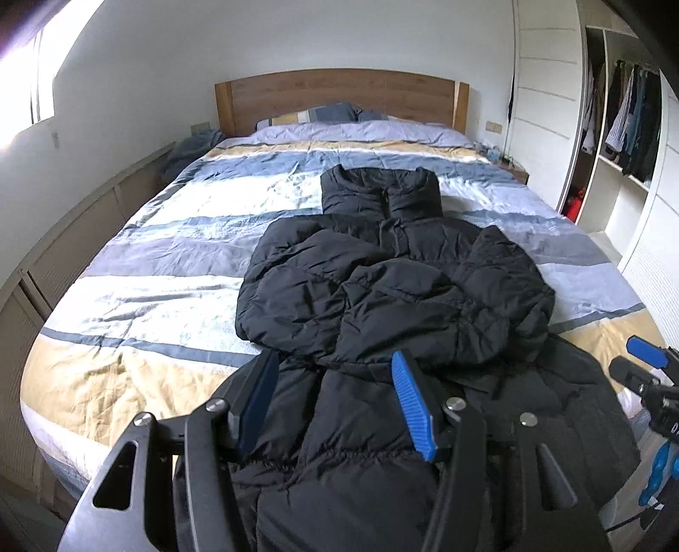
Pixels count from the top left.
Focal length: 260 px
Out of the striped bed at x=170, y=263 and the wooden headboard at x=340, y=98, the one further from the camera is the wooden headboard.
From where the picture was taken, the spot at pixel x=399, y=176 is about 676mm away.
Seen from the camera, the spot at pixel x=375, y=314 lies at a depth of 272mm.
From the viewpoint of this photo, the black puffer jacket at x=395, y=293 is 294mm away.
The scene depth at the spot at pixel x=472, y=385 is 228mm.
The depth of the spot at pixel x=201, y=127 is 1483mm.
